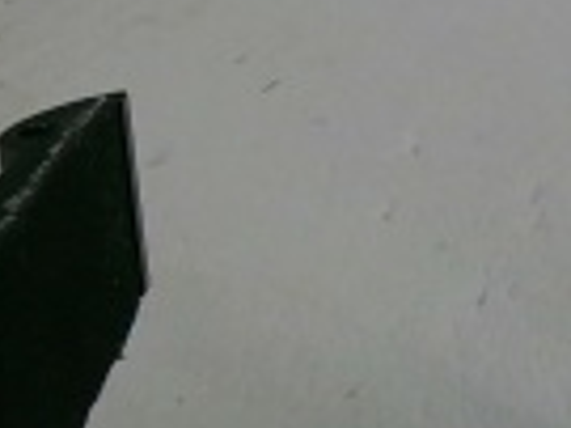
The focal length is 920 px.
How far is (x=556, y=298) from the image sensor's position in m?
0.158

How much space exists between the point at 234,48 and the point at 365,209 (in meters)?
0.069

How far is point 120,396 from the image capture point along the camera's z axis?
161mm

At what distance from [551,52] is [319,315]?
88 mm

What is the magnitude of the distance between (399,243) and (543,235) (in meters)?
0.027

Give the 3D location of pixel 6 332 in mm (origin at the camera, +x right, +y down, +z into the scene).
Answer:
(-21, 9, 75)

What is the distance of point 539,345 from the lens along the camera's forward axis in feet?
0.497

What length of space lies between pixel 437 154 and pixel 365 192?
1.8cm

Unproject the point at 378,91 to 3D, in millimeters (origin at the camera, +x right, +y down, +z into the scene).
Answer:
(21, -28, 207)

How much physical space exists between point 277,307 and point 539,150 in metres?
0.062

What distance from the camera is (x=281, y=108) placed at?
0.687 feet

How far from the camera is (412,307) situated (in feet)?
0.533

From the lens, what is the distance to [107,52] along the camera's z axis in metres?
0.239

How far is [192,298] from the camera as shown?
174 mm

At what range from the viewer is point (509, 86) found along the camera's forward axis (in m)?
0.200

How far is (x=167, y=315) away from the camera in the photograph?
0.566 feet

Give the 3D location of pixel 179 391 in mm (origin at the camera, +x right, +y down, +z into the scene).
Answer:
(-17, 29, 160)
